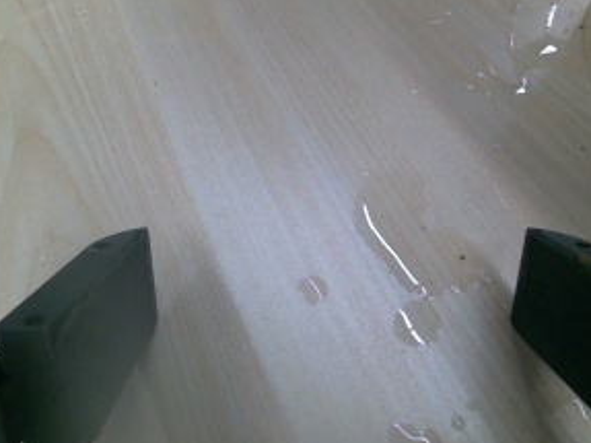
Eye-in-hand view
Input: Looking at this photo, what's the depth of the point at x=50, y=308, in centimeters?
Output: approximately 5.8 cm
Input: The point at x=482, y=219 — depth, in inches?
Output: approximately 4.5 in
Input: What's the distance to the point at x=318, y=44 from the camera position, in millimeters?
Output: approximately 148 mm
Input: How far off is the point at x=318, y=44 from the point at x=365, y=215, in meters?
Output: approximately 0.066 m
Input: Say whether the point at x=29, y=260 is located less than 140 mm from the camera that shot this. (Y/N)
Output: Y
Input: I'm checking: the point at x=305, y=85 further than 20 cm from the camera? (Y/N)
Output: N
